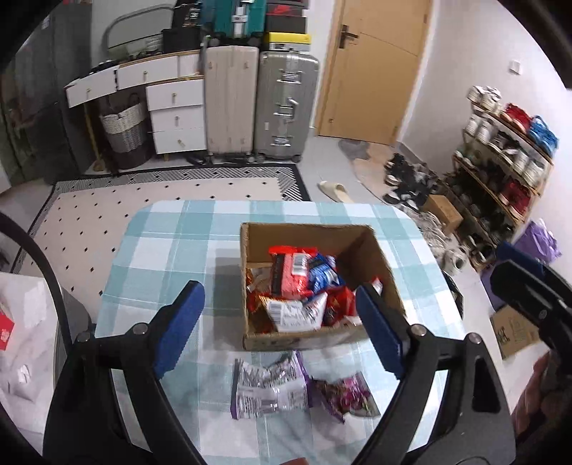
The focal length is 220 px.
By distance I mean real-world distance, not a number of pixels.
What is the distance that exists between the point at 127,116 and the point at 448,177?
2.417 meters

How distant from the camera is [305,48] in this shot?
107.5 cm

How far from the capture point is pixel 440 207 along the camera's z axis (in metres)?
1.197

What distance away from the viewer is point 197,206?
0.495 m

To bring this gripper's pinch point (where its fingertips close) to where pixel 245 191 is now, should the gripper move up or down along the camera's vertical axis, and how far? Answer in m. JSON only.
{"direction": "up", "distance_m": 0.237}

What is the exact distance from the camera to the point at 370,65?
1.516 metres

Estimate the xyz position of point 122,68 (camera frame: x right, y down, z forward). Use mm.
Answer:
(-959, -948, 810)

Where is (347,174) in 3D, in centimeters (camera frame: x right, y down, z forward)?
(52.0, -39.1, 161.5)

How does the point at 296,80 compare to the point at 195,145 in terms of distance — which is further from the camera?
the point at 195,145

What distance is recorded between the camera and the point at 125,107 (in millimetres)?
1105

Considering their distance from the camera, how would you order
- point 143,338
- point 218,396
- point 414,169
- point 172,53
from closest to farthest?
point 143,338
point 218,396
point 172,53
point 414,169

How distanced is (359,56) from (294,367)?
2185 millimetres

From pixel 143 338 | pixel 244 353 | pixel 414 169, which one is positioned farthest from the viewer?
pixel 414 169

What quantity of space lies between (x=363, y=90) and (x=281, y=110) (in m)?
1.064

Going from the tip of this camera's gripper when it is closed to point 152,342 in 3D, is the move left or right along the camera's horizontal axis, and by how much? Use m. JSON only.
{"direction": "left", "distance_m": 0.048}

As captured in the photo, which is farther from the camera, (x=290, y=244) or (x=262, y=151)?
(x=262, y=151)

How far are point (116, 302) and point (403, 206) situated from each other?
1.624 meters

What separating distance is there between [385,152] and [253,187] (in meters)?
1.574

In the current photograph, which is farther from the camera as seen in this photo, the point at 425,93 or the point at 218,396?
the point at 425,93

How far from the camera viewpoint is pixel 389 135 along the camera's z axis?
211.2cm

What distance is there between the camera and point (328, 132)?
2.012m

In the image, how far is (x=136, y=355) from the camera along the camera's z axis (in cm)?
5.6

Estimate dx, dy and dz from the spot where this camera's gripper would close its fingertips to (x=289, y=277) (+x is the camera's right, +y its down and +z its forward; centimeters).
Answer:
(1.3, 3.5, 15.6)

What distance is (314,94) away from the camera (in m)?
1.194

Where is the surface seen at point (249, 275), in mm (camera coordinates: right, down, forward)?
(-49, 82, 346)

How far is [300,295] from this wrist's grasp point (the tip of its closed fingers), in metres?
0.169

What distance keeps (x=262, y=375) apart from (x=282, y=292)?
0.122 metres
